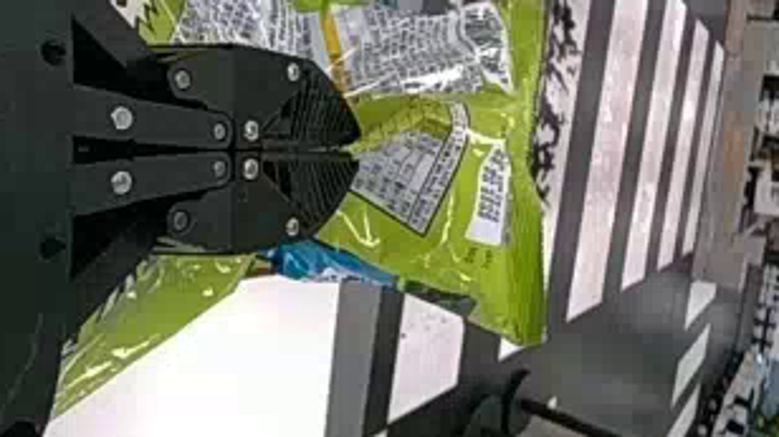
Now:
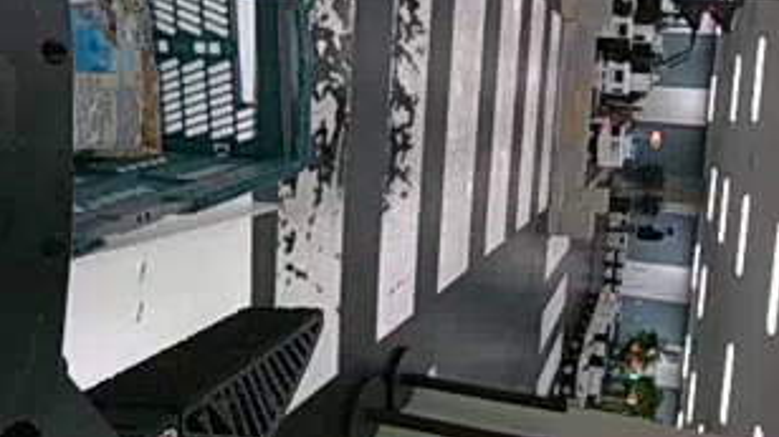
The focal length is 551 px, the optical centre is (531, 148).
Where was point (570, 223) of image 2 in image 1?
[718, 270]
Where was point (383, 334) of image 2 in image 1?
[506, 353]
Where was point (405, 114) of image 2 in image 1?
[550, 133]
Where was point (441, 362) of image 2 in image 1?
[561, 394]
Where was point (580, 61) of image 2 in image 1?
[742, 98]
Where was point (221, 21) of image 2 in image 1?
out of view
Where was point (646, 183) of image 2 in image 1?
out of view
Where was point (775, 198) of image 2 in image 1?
out of view
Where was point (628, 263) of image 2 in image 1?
out of view
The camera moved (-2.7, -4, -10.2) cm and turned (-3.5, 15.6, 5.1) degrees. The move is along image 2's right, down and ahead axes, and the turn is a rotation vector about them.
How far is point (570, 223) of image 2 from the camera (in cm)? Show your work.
Same point in image 1: (718, 270)
Lens distortion: small
Without the rotation = (718, 270) rotated by (3.5, -15.6, -5.1) degrees = (568, 220)
Shift in y = 220 - 223 = -3 px, too small to triangulate
Depth by eye ≈ 673.5 cm
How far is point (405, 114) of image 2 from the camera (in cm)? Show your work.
Same point in image 1: (550, 133)
Lens distortion: small
Without the rotation = (550, 133) rotated by (3.5, -15.6, -5.1) degrees = (394, 103)
Shift in x = 394 - 405 = -11 px
Pixels from centre = 394 - 531 = -137 px
Depth = (focal length × move right - pixels from centre × move ahead) / shift = (551 × (-2.7) - (-137) × (-10.2)) / (-11) = (-1487.7 - 1397.4) / (-11) = -2885.1 / (-11) = 262.3 cm
